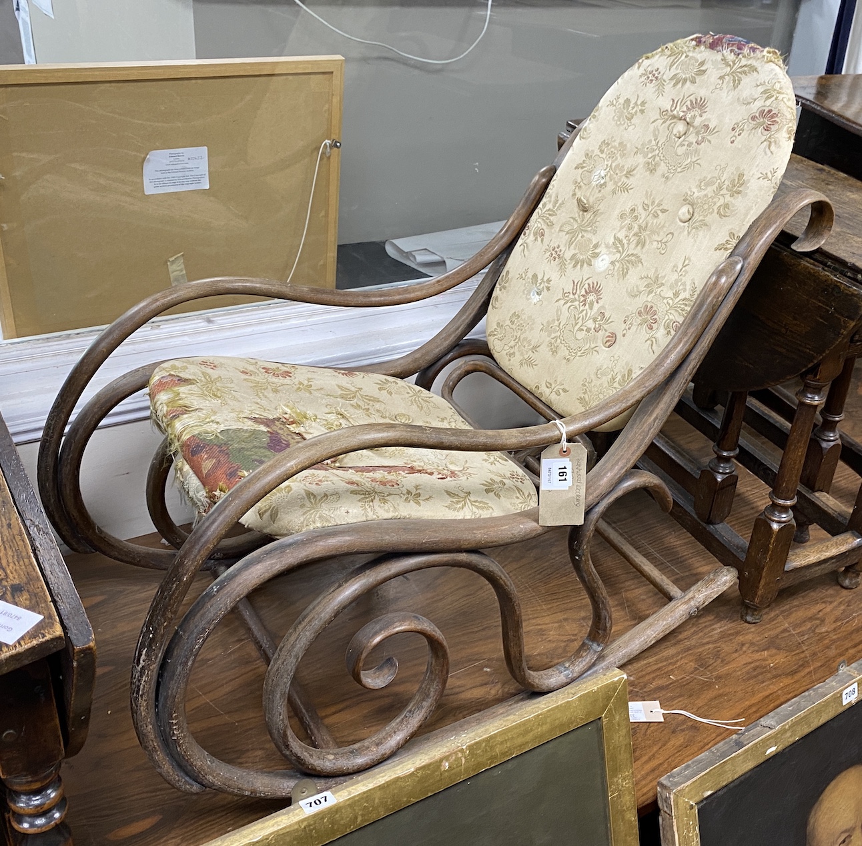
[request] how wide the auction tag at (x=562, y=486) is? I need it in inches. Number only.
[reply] 2.1
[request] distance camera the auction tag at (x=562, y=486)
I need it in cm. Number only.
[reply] 174.1
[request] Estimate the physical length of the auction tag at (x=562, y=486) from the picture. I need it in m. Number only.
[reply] 0.098
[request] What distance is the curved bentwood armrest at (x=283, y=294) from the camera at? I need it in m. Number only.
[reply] 1.934
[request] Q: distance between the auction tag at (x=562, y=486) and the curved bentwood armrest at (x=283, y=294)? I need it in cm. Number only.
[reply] 47.3
